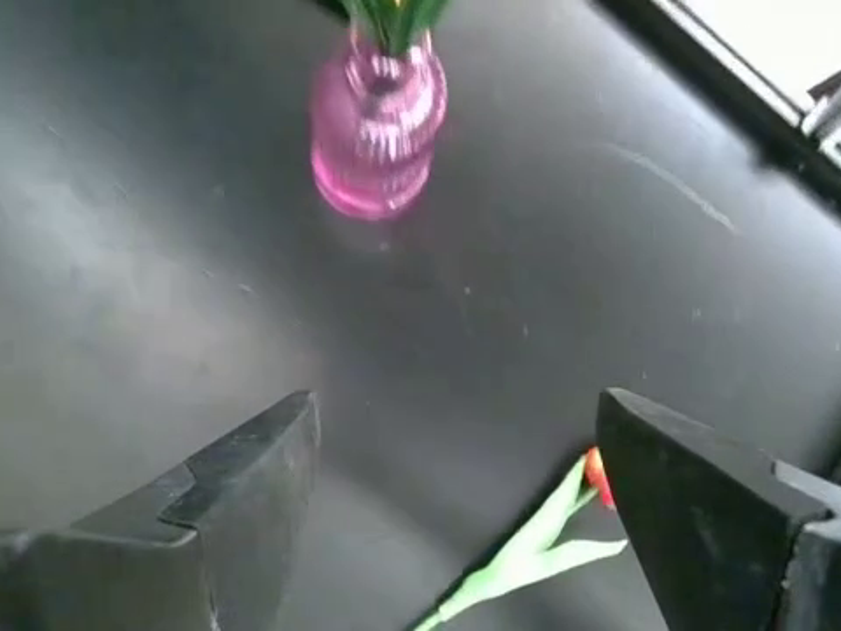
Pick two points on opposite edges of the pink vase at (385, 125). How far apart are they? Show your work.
Physical size ≈ 5.8 cm
Edge pixels: (313, 119), (437, 130)
Apparent size = √((437 − 313)² + (130 − 119)²) = 124 px
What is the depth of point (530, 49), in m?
0.365
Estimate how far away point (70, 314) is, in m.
0.306
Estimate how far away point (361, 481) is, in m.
0.319
